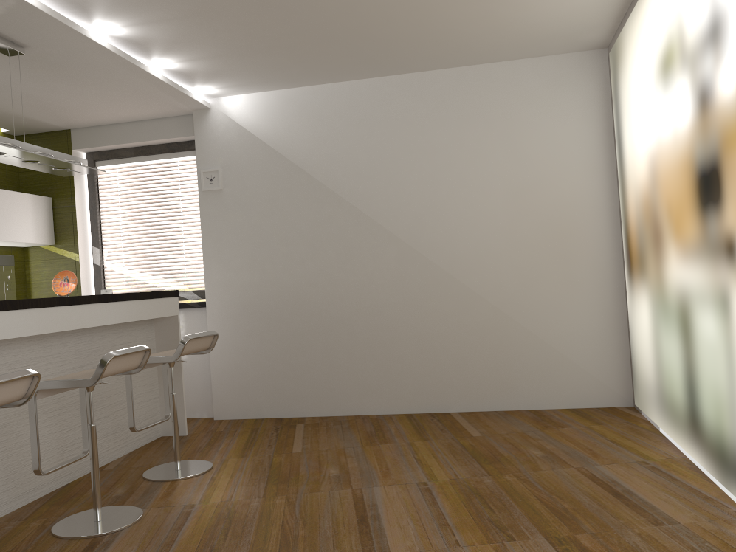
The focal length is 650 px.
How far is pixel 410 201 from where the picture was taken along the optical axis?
17.4 feet

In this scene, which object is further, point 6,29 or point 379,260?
point 379,260

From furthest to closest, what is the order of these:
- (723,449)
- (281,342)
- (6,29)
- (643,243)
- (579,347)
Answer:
(281,342) > (579,347) > (643,243) > (6,29) > (723,449)

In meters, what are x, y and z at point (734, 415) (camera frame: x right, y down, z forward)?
(1.57, 0.60, 2.80)

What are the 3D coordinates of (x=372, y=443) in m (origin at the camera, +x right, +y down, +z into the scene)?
(0.03, 1.14, 4.45)

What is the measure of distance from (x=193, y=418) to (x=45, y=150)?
2.66 m

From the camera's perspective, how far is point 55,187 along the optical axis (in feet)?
19.7

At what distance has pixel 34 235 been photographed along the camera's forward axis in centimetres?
573

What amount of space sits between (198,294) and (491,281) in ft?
8.61

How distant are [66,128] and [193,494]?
386 centimetres

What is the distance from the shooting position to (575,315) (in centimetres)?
507

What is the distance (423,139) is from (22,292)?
3897 mm

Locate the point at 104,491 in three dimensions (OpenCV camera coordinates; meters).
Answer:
(-1.52, 1.24, 3.78)

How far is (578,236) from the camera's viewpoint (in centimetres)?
506

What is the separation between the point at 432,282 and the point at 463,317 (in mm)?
379

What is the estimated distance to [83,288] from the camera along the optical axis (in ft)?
19.7

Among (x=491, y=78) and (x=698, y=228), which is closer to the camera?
(x=698, y=228)

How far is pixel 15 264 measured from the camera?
19.5 ft

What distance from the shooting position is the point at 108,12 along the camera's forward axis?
3782mm

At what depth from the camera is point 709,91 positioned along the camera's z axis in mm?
2823

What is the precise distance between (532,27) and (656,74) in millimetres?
1135

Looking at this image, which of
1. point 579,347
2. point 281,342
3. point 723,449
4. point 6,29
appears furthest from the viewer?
point 281,342

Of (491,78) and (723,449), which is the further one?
(491,78)
